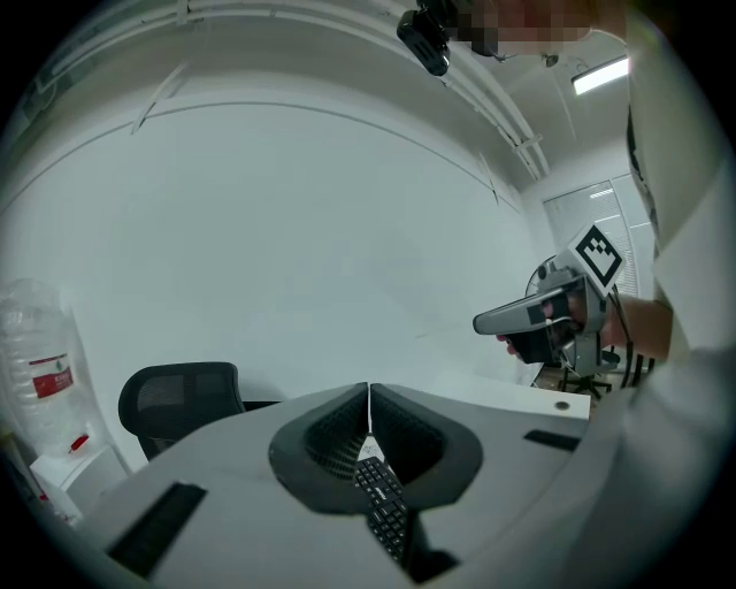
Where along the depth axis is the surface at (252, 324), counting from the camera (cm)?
The depth is 44 centimeters.

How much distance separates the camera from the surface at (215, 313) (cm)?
Around 40 centimeters.

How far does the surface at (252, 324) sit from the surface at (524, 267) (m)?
Around 2.11 meters, point to point.

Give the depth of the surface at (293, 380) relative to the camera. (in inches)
Maybe 19 inches.

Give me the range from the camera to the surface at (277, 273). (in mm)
Estimated at 485 millimeters.

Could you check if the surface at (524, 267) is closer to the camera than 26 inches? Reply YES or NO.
NO

